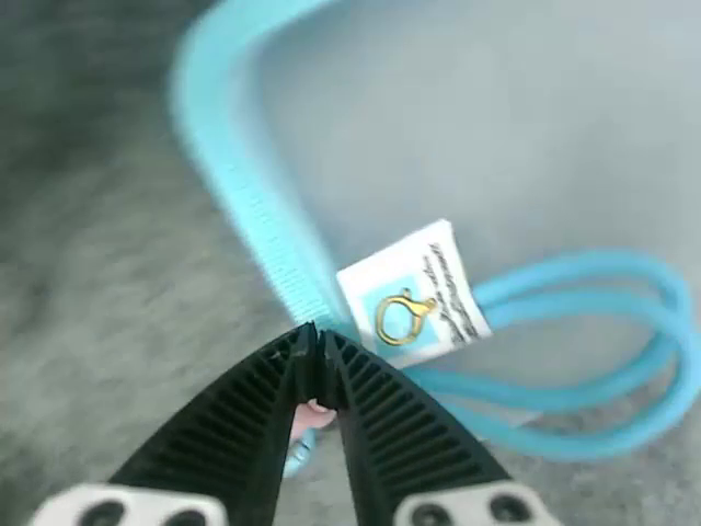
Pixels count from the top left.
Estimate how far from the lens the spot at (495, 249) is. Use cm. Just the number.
13.9
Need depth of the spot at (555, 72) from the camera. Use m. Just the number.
0.127
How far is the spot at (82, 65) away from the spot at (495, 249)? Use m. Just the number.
0.115
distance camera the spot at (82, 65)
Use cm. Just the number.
11.8
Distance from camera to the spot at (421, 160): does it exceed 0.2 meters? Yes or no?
no
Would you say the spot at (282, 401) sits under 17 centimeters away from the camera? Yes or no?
yes
